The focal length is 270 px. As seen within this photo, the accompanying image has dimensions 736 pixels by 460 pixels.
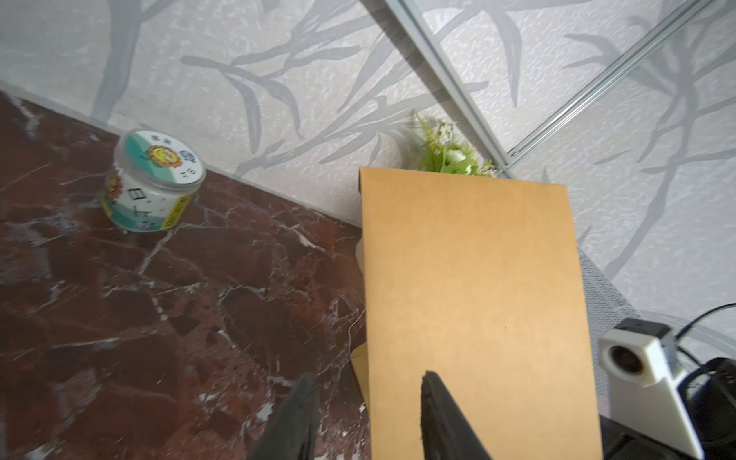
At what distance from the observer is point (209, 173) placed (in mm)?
475

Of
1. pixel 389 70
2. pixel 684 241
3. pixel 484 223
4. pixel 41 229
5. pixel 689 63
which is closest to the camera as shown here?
pixel 484 223

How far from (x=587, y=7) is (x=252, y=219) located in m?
0.771

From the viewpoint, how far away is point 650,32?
663mm

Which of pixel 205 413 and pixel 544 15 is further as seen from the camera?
pixel 544 15

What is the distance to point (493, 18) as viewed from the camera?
51.0 centimetres

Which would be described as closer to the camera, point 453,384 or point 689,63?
point 453,384

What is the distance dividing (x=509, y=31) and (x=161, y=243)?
2.252 feet

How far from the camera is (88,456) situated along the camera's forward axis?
0.207 m

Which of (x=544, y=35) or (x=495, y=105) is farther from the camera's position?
(x=495, y=105)

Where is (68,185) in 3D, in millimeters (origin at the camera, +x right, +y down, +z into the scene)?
(-334, -47, 307)

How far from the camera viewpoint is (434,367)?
0.484 feet

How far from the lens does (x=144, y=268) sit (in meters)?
0.313

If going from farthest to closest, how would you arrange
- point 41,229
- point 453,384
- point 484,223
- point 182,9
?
point 182,9 → point 41,229 → point 484,223 → point 453,384

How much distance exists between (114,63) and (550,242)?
53.8 cm

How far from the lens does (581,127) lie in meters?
0.736

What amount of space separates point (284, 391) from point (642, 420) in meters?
0.347

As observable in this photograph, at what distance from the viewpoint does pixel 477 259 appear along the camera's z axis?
0.166 metres

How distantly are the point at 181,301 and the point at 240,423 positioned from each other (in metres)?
0.143

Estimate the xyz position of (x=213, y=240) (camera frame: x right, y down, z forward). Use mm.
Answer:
(-225, 14, 400)

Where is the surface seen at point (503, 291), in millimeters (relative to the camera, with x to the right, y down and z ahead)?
(82, 35, 166)

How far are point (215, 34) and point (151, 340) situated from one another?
376 millimetres

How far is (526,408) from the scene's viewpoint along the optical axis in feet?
0.520
